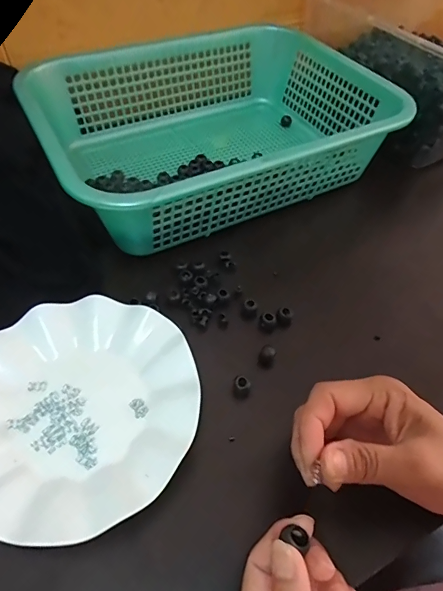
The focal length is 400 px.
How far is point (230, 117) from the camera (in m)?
0.424
